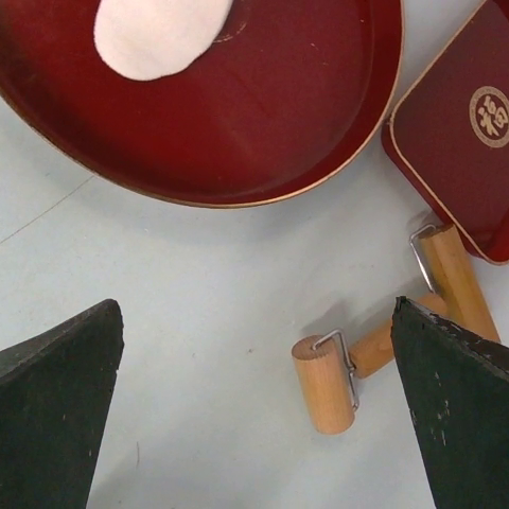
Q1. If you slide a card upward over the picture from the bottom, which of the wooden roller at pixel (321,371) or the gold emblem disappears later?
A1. the gold emblem

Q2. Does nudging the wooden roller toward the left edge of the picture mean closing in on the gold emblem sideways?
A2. no

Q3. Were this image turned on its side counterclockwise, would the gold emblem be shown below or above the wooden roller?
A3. above

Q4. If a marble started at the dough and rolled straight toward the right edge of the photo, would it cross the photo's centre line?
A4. yes

